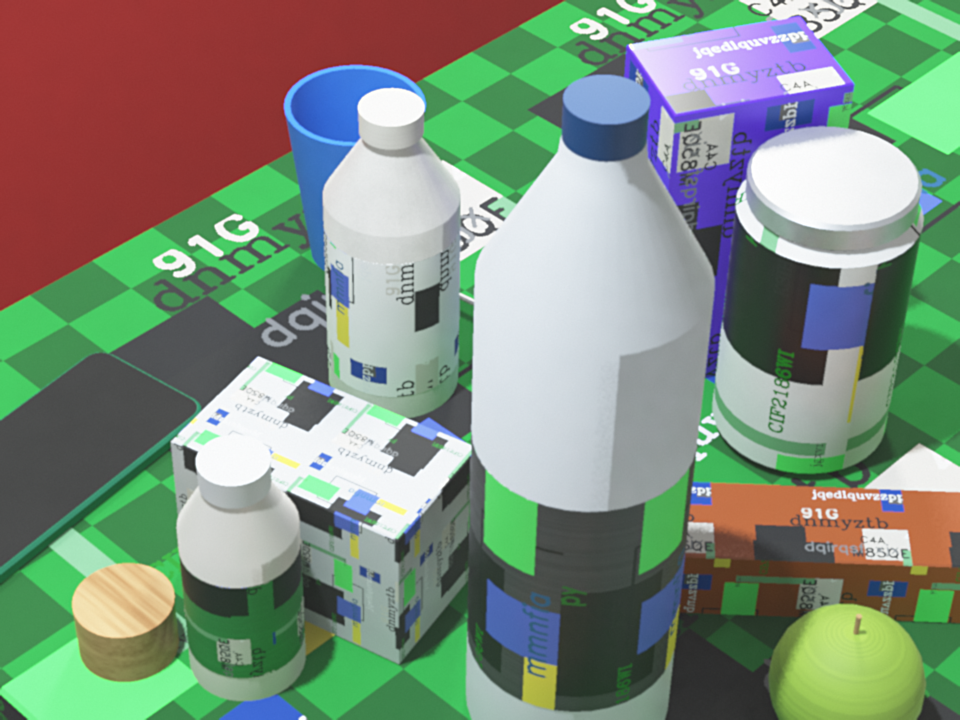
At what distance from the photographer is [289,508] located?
93.2cm

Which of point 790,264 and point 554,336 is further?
point 790,264

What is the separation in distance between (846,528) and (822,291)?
0.349 feet

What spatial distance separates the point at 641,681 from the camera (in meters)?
0.919

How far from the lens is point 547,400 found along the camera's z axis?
31.89 inches

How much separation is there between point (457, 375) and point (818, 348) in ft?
0.641

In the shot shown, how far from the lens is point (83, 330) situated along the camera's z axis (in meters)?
1.155

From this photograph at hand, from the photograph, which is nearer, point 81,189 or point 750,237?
point 750,237

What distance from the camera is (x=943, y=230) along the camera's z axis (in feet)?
4.043

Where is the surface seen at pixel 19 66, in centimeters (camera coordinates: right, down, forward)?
(-28.6, -18.2, 139.5)

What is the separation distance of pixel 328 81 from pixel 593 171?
0.423m

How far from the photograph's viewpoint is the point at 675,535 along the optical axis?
0.877 metres

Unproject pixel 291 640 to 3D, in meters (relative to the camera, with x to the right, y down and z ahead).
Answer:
(-0.081, 0.120, 0.961)

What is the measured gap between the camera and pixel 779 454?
107.1 cm

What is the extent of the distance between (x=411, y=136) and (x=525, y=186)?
0.789 feet

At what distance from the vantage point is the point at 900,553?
993mm

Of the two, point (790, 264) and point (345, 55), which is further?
point (345, 55)

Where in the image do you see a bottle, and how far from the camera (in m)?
(584, 427), 0.814 m
